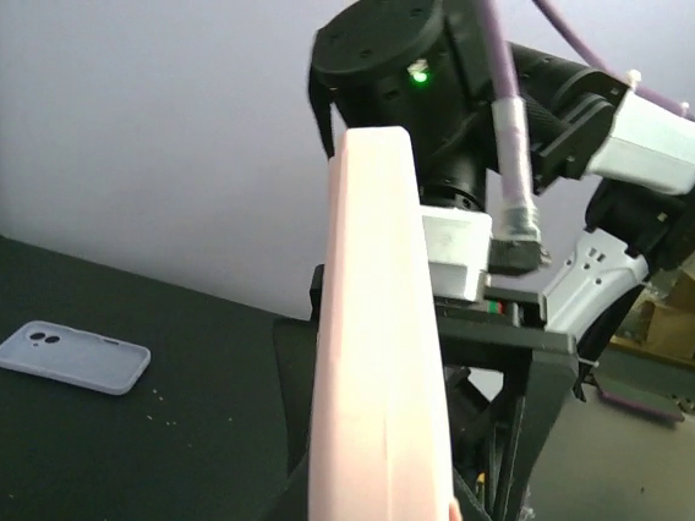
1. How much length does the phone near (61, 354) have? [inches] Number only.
6.2
